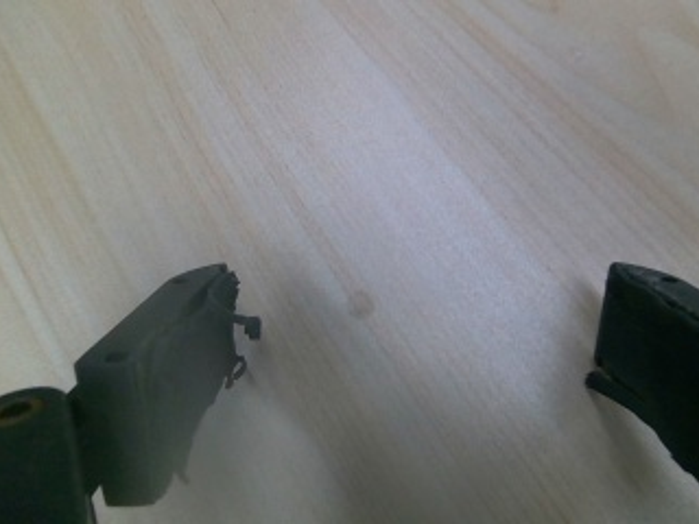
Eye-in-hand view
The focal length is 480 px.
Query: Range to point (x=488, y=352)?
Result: The camera is 4.0in from point (x=488, y=352).
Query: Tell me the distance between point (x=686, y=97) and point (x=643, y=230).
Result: 1.5in or so.
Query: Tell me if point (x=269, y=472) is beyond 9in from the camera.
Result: No
